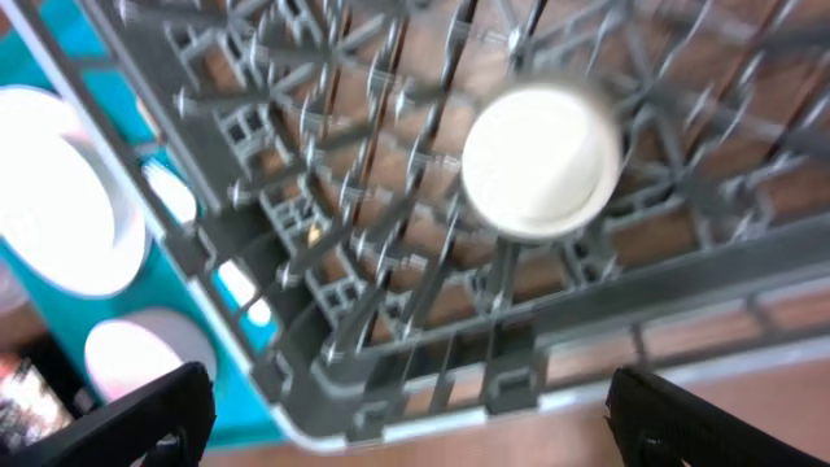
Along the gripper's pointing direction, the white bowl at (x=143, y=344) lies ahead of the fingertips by 0.22 metres.
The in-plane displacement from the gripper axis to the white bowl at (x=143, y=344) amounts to 0.23 metres left and 0.17 metres down.
